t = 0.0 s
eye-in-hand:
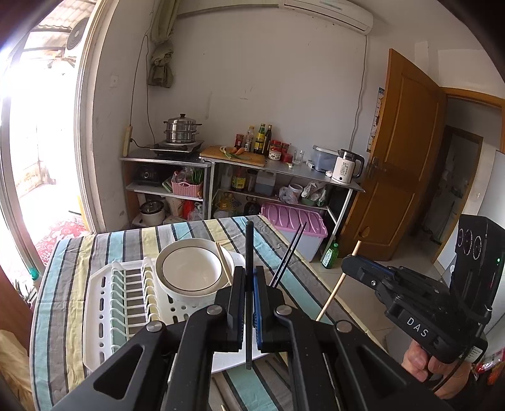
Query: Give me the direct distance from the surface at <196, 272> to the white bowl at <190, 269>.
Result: 1.6 cm.
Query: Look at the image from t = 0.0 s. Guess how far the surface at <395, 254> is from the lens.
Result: 187.4 cm.
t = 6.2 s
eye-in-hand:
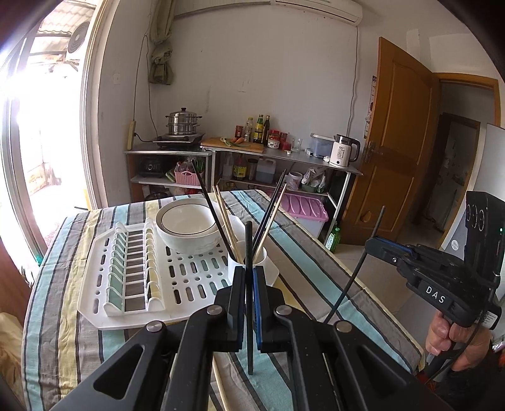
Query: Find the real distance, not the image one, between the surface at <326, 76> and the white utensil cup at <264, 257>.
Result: 175.9 cm.
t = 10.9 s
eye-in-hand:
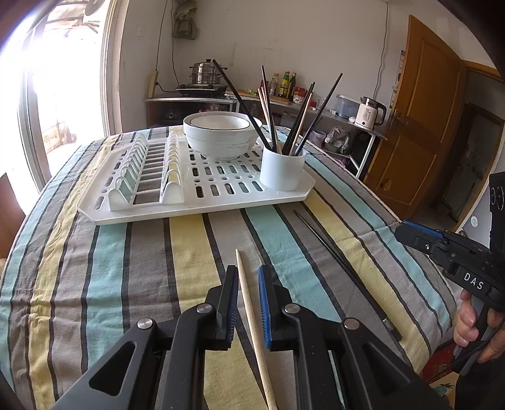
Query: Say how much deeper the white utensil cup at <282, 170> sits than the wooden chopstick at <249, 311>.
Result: 11.5 cm.
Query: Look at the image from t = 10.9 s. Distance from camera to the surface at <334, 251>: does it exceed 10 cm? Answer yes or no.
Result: Yes.
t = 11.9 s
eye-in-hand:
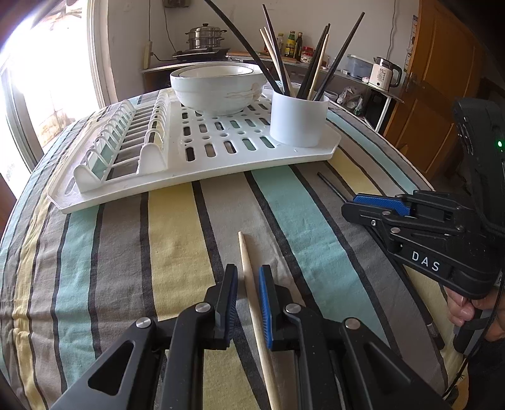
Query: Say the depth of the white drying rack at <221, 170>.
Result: 17.1 cm.
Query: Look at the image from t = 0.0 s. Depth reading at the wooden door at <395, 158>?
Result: 117.6 cm.
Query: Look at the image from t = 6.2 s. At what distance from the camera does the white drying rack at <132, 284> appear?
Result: 30.4 cm.
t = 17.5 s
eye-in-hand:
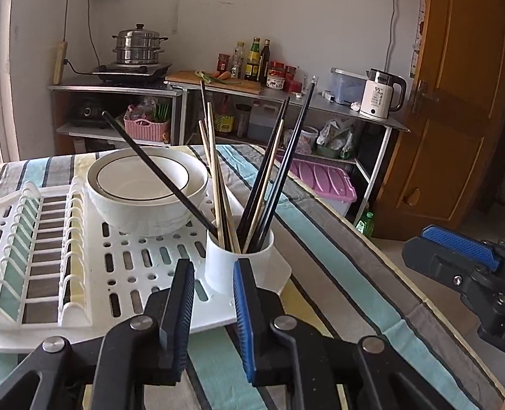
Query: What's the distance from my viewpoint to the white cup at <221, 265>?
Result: 27.4 cm.
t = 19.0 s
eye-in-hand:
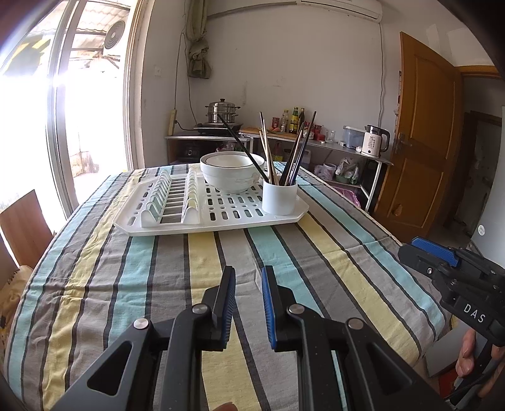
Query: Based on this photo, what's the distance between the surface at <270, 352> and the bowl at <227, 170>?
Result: 33.7 cm.
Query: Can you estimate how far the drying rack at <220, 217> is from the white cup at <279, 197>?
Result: 11.6 cm.
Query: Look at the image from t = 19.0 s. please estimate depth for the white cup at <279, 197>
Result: 35.4 cm.
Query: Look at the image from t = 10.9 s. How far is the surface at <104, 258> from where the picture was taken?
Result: 17.4 cm.
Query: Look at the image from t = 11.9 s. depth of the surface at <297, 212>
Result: 16.6 cm.
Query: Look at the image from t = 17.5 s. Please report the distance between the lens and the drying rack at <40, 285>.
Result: 24.1 cm.
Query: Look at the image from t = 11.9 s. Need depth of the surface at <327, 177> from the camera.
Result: 20.1 cm.
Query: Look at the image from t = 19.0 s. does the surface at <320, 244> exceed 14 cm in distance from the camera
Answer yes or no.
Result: Yes.
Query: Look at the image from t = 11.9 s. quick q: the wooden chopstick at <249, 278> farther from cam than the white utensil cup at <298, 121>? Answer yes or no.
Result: No.
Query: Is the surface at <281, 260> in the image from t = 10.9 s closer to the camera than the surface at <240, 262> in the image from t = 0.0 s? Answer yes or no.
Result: Yes.
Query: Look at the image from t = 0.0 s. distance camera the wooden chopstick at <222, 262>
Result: 37.8 cm.
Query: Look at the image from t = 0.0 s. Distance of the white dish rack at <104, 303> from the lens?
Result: 29.1 cm.
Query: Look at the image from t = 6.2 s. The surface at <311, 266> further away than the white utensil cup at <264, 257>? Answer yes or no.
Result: Yes.
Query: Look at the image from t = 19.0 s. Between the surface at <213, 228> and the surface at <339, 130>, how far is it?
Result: 170.4 cm.
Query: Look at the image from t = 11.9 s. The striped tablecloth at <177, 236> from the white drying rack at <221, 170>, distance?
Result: 7.1 cm.
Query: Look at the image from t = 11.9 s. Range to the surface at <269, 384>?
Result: 8.3 cm.
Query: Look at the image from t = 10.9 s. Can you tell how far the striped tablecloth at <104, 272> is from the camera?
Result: 16.4 cm.
